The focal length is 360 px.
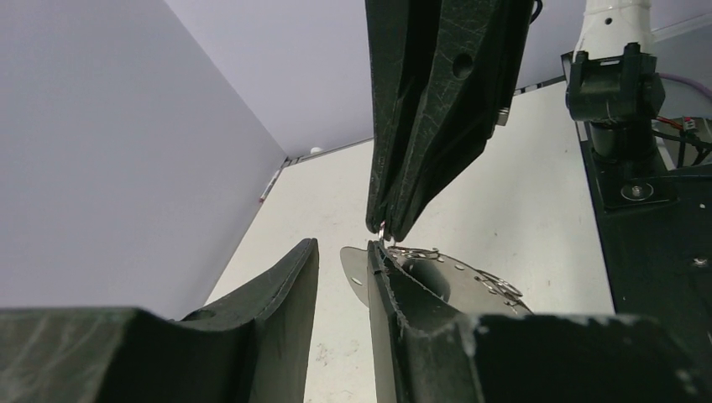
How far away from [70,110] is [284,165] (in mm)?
529

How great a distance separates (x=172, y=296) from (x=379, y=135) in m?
0.73

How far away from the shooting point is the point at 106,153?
67.2 centimetres

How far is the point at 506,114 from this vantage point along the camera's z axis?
0.19m

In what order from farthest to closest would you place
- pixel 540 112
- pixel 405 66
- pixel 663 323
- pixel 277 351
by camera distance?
1. pixel 540 112
2. pixel 663 323
3. pixel 405 66
4. pixel 277 351

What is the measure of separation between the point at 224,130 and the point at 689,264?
2.963 feet

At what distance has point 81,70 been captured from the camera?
65.5cm

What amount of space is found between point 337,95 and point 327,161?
6.43 inches

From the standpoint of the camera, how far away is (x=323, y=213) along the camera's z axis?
0.76 meters

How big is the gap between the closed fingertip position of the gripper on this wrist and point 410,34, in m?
0.09

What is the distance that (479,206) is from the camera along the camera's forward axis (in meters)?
0.55

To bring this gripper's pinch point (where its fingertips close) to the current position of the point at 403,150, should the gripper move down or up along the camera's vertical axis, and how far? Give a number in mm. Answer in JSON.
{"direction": "up", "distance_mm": 42}

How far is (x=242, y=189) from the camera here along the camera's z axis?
3.094ft

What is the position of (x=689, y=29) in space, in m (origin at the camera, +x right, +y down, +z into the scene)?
(0.534, -0.280, 0.573)

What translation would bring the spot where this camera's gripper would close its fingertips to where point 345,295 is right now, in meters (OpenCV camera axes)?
(-0.008, 0.122, 0.416)

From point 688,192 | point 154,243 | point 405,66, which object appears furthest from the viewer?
point 154,243

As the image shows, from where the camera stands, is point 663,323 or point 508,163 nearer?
point 663,323

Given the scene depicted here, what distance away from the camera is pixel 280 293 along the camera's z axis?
8.8 cm

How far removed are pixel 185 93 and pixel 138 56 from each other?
0.12 meters

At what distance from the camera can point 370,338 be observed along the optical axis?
488 mm

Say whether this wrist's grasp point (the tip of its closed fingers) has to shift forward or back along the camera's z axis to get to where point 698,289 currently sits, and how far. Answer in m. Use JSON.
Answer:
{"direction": "forward", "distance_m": 0.183}

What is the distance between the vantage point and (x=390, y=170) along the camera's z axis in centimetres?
16.4

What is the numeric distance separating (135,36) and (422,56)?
2.696 ft

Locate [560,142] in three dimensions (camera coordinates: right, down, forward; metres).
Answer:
(0.318, -0.098, 0.555)

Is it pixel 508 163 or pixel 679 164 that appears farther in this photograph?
pixel 508 163

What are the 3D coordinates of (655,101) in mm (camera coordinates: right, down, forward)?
(329, -114, 391)
